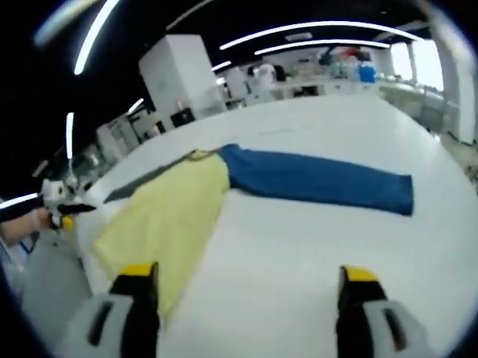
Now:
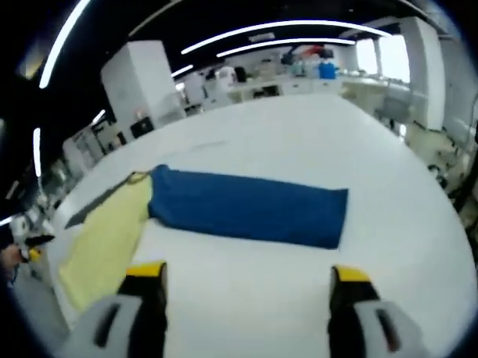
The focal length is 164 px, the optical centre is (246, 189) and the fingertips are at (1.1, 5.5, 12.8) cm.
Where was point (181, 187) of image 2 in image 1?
[260, 162]
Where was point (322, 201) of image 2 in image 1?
[392, 183]
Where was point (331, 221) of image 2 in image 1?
[403, 198]
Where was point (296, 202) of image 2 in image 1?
[375, 181]
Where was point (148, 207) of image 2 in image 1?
[229, 178]
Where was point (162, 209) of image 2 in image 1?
[247, 179]
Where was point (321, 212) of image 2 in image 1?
[392, 191]
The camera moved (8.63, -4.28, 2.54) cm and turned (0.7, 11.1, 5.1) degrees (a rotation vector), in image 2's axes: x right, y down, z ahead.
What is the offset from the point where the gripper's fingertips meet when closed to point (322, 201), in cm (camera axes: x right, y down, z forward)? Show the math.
Match in image 1: (392, 183)
Lens distortion: too large to triangulate
Depth ~ 18.8 cm
Right of the camera ~ 9.5 cm
Down from the camera ~ 1.5 cm
From the fingertips = (right, down, depth) - fingertips = (9.5, 1.5, 18.8) - (1.1, 5.5, 12.8) = (8.4, -4.0, 6.0) cm
Between the fingers? no
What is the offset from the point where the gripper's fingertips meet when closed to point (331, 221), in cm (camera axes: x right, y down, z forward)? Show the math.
Match in image 1: (403, 198)
Lens distortion: too large to triangulate
Depth ~ 16.1 cm
Right of the camera ~ 9.4 cm
Down from the camera ~ 3.6 cm
From the fingertips = (right, down, depth) - fingertips = (9.4, 3.6, 16.1) - (1.1, 5.5, 12.8) = (8.3, -1.9, 3.3) cm
Between the fingers? no
